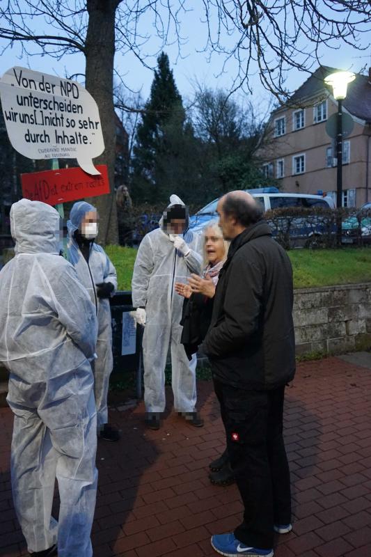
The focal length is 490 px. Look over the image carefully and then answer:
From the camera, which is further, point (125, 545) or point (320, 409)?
point (320, 409)

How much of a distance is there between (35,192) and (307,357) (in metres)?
4.28

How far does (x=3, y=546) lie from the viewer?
2818 millimetres

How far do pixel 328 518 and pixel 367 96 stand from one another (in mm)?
34933

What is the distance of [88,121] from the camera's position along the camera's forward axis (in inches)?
159

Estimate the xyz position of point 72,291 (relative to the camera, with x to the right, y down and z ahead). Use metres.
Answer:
(-0.54, 0.06, 2.35)

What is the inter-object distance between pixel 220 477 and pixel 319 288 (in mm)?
3657

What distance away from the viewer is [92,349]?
252 centimetres

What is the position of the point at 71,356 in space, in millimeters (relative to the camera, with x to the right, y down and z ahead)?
(-557, 382, 2410)

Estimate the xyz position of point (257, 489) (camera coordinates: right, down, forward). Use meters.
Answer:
(0.37, 1.10, 2.58)

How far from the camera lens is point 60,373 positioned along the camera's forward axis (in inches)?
92.7

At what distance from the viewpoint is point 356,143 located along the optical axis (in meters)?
30.6

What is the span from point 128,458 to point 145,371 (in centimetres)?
82

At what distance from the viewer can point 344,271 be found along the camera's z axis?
729cm

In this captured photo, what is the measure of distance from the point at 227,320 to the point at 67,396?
87 centimetres

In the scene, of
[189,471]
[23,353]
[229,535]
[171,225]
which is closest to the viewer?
[23,353]

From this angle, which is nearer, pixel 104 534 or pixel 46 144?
pixel 104 534

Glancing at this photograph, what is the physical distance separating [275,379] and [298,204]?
1155cm

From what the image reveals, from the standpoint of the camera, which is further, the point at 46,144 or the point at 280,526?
the point at 46,144

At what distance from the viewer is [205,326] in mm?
3236

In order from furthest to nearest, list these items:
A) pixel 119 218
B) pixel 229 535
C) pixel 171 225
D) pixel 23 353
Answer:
pixel 119 218, pixel 171 225, pixel 229 535, pixel 23 353

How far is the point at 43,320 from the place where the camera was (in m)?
2.33

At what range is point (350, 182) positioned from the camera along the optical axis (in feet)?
102
